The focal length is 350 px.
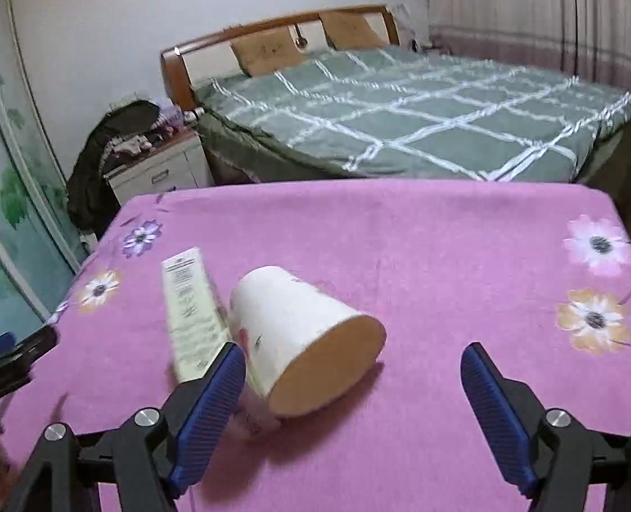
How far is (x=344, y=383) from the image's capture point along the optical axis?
0.20 metres

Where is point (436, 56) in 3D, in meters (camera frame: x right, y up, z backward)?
(0.894, 1.551, -2.223)

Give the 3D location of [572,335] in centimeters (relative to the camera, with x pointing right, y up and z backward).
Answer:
(18.1, -5.7, -19.1)

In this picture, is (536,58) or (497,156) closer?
(497,156)

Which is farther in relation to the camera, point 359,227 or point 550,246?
point 359,227

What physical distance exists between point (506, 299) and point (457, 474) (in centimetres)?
13.7

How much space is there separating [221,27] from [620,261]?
2.54 m

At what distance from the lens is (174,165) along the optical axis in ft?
6.08

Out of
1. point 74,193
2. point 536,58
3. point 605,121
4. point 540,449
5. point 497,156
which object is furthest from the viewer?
point 536,58

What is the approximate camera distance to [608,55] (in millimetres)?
1560

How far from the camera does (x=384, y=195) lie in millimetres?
343

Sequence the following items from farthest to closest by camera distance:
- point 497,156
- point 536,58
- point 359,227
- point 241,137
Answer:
point 536,58
point 241,137
point 497,156
point 359,227

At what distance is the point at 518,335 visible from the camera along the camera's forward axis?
0.673 feet

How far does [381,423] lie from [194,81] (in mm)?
2355

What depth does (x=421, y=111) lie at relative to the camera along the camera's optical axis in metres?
1.15

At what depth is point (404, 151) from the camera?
87.1 cm

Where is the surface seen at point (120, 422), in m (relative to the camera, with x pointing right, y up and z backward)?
(-0.155, -0.127, -0.215)

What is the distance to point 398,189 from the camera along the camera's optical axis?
345mm

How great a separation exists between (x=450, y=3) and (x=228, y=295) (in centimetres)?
352.9

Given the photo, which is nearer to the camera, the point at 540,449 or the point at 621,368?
the point at 540,449

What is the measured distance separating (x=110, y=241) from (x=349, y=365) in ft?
1.30

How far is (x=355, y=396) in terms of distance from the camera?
0.20m

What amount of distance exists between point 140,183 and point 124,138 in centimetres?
27.5
